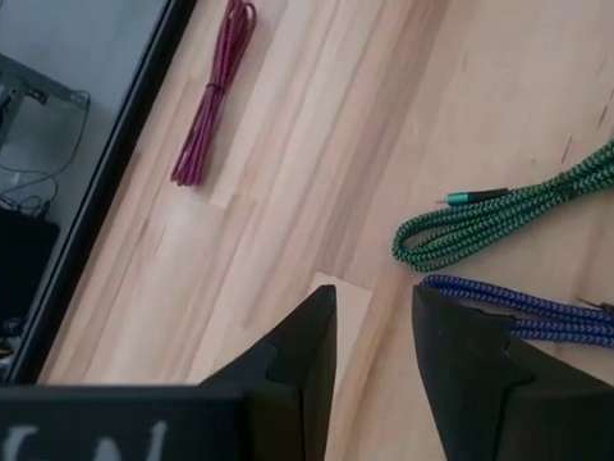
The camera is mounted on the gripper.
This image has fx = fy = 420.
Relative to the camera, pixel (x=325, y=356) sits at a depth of 8.1 centimetres.
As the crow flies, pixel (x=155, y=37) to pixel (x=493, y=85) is 33.5 centimetres.
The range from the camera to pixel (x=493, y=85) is 22.2 centimetres.
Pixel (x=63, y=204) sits 241.9 centimetres from the camera.
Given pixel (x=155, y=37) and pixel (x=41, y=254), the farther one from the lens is pixel (x=41, y=254).
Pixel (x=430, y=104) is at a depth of 24.2 centimetres.
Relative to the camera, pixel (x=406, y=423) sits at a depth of 20.1 centimetres.
